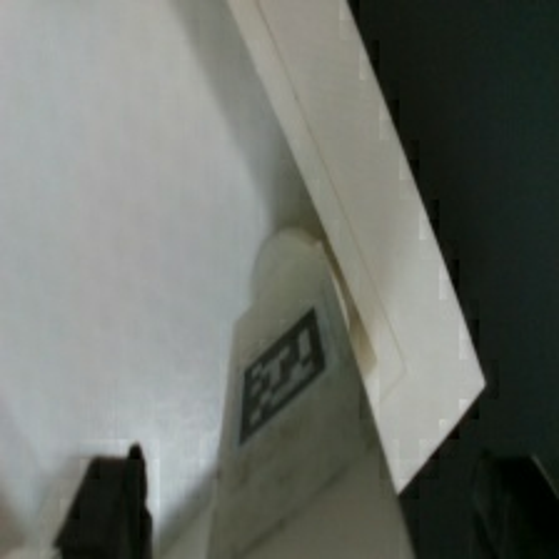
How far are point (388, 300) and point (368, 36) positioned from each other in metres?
0.055

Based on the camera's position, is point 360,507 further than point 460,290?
No

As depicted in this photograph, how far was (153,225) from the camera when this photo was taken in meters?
0.146

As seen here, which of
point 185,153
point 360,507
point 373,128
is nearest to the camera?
point 360,507

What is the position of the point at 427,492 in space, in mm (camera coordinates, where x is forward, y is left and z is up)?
(170, -62, -53)

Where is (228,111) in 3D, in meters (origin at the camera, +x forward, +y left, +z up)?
(0.141, 0.020, 0.033)

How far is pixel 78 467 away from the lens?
6.21 inches

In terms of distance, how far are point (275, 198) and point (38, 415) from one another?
0.104 meters

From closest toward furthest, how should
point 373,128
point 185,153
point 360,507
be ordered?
point 360,507 < point 373,128 < point 185,153

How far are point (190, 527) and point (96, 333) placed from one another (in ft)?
0.193

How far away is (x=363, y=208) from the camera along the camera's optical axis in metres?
0.121

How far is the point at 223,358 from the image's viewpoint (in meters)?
0.155

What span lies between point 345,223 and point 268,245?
0.036 meters

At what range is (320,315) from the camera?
3.85 inches

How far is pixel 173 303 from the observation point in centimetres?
15.1

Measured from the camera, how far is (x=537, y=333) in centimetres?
16.1

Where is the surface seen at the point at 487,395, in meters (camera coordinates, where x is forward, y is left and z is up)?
(0.164, -0.085, -0.028)

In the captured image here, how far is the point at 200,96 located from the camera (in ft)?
0.459

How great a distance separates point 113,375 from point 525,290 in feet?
0.538

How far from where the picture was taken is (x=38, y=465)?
157mm

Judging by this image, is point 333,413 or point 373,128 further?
point 373,128

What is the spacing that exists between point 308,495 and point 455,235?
0.366 feet

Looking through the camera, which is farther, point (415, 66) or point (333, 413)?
point (415, 66)
